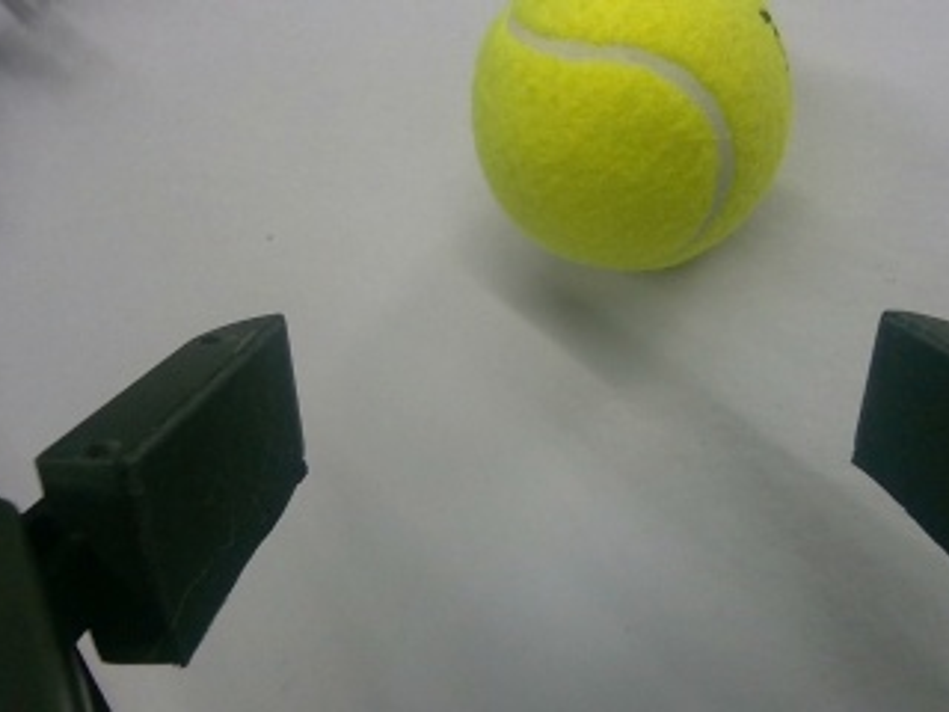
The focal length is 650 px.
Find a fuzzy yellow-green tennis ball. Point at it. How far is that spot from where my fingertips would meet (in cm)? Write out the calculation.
Where the fingertips would meet: pixel (583, 393), depth ≈ 11.2 cm
Fuzzy yellow-green tennis ball: pixel (633, 126), depth ≈ 10.8 cm
Ahead = object depth − fingertip depth = 10.8 − 11.2 = -0.4 cm
Right of the fingertips ≈ 0.8 cm
Down from the fingertips ≈ -4.5 cm
Total distance = √(ahead² + right² + down²) = √((-0.4)² + 0.8² + (-4.5)²) = 4.6 cm
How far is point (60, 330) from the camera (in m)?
0.217
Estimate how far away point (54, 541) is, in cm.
6.2
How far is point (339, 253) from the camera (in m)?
0.192
